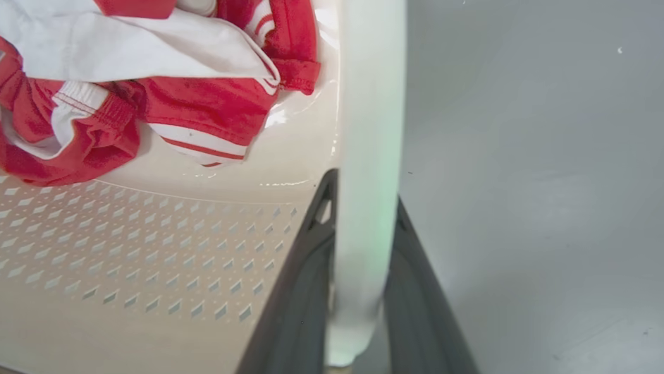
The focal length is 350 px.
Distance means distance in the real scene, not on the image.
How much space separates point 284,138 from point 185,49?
0.082 metres

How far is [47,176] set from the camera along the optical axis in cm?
22.9

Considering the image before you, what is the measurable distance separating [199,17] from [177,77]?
0.142 feet

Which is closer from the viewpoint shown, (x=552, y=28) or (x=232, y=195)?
(x=552, y=28)

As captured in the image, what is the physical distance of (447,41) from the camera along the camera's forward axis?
19.9 cm

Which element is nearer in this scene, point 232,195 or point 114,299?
point 114,299

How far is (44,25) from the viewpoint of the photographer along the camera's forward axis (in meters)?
0.168

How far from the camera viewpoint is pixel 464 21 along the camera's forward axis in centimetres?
19.3

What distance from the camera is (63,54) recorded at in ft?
0.584

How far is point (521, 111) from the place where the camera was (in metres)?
0.208

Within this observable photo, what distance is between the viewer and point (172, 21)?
17.2cm

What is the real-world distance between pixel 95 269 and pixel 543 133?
0.915 ft

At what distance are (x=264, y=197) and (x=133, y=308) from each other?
0.099 metres

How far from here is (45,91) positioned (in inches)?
7.88

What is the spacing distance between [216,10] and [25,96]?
0.130 meters

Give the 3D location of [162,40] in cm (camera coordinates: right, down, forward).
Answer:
(-8.8, -7.6, 17.8)

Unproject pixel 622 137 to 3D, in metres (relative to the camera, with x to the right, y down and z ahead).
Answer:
(0.180, -0.030, 0.200)

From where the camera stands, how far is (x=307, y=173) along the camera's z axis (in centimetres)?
24.5

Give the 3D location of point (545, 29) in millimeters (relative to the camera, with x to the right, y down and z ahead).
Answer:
(122, -90, 183)

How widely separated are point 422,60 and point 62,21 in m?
0.194
